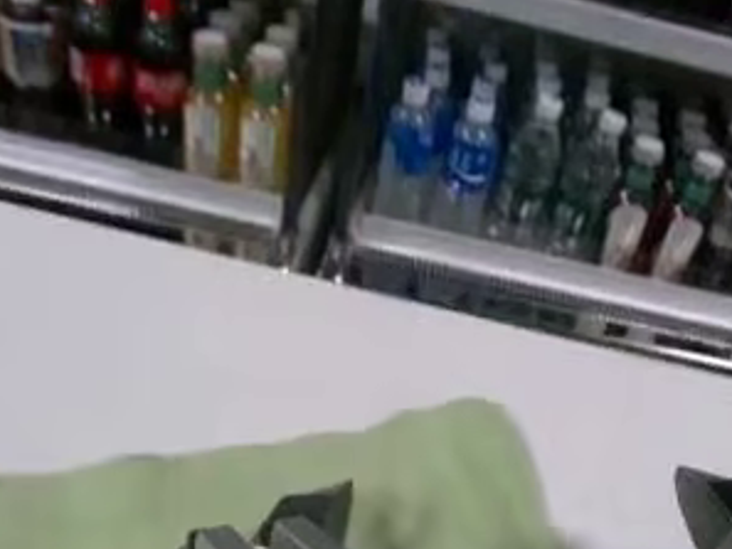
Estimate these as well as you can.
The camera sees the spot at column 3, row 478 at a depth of 0.225 metres.
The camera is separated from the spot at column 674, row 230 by 1.023 metres.
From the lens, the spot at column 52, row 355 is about 0.262 metres away.
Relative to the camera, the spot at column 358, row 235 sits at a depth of 1.062 metres.
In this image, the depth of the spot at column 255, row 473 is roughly 0.235 metres.
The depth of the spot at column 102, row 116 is 1.109 metres.
